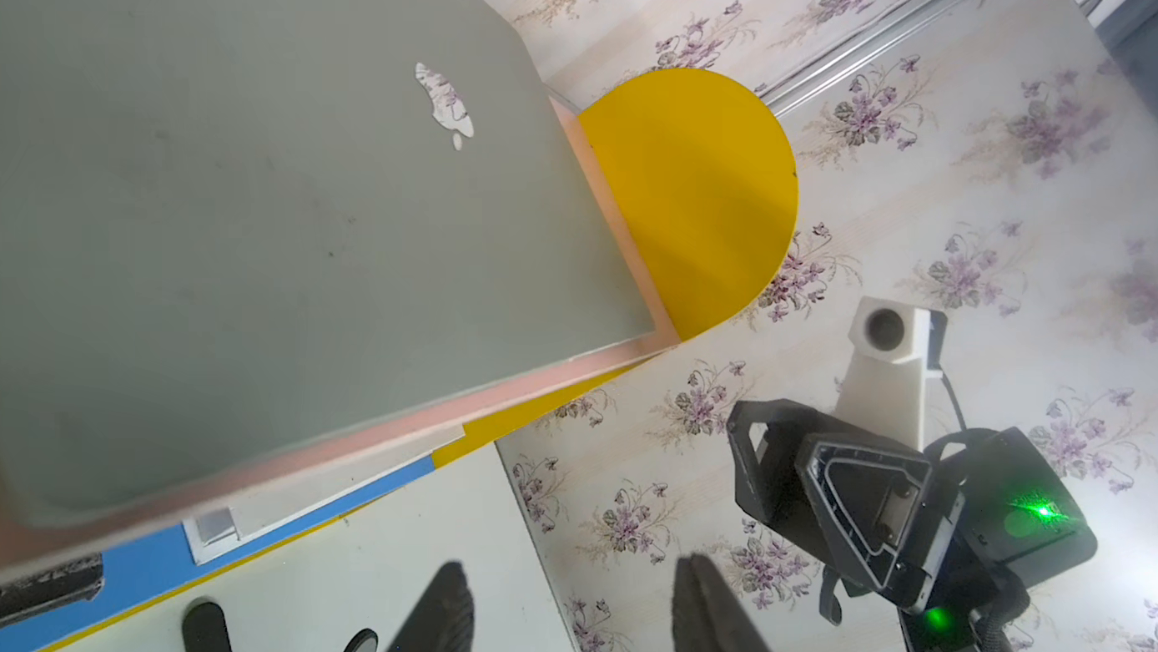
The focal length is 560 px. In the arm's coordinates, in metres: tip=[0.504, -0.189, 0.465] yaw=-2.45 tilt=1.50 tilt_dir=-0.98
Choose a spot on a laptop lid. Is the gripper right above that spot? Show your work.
Laptop lid: pixel (205, 188)
Where the gripper would land: (406, 650)
Error right in the picture ≈ -0.079 m
Error up in the picture ≈ 0.054 m
Picture right, in the arm's axes = (cos(yaw), sin(yaw)) = (cos(-2.45), sin(-2.45)) = (-0.770, -0.638)
Picture up, in the arm's axes = (-sin(yaw), cos(yaw)) = (0.638, -0.770)
Move = error right * picture right + error up * picture up = -0.079 * (-0.770, -0.638) + 0.054 * (0.638, -0.770) = (0.095, 0.009) m
Goal = tip + move = (0.504, -0.189) + (0.095, 0.009) = (0.599, -0.180) m
Length of the move = sqrt(0.095^2 + 0.009^2) = 0.095 m
Lined up (within 0.02 m)? 0.095 >= 0.02, so no
